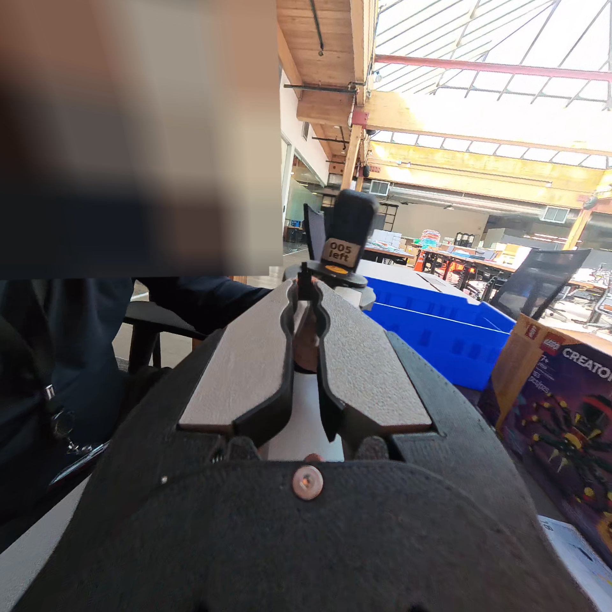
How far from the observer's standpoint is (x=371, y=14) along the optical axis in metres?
2.977

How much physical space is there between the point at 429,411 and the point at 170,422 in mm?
67

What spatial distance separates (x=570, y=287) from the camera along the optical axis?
4.059m

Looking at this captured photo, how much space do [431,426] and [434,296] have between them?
0.549 m

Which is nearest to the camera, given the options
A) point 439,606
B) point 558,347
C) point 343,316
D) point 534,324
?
point 439,606

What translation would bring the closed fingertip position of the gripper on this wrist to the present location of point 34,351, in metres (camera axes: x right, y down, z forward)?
(-0.282, 0.062, 0.115)

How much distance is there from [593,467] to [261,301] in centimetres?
30.0

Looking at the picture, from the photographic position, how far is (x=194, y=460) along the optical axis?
0.057 m

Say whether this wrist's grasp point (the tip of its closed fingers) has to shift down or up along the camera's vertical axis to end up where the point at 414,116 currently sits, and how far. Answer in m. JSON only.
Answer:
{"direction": "up", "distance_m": 3.271}

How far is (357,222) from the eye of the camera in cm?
26.5

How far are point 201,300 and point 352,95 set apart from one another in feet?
18.016

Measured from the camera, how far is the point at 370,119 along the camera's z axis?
4.542 m

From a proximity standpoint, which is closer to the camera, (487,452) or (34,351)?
(487,452)

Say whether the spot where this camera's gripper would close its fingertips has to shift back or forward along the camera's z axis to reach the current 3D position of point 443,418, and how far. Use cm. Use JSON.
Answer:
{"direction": "back", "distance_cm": 8.7}

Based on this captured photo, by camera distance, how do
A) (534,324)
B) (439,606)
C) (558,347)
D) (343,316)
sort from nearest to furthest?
(439,606) < (343,316) < (558,347) < (534,324)

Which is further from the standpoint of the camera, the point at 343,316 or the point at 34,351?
the point at 34,351

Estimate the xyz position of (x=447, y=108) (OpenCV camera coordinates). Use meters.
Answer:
(2.391, -3.342, 4.353)

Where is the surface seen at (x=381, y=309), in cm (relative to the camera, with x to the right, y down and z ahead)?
(11.3, 0.5, 38.4)

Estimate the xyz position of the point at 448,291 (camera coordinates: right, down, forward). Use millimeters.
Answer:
(748, -78, 1352)

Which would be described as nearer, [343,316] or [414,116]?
[343,316]

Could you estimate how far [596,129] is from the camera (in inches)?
158.98

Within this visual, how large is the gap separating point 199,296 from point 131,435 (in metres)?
0.416

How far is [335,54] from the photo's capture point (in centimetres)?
368.9

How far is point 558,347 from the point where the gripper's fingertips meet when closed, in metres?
0.277

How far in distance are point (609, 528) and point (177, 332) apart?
0.620m

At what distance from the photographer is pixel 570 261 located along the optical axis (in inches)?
46.93

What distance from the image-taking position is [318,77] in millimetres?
4273
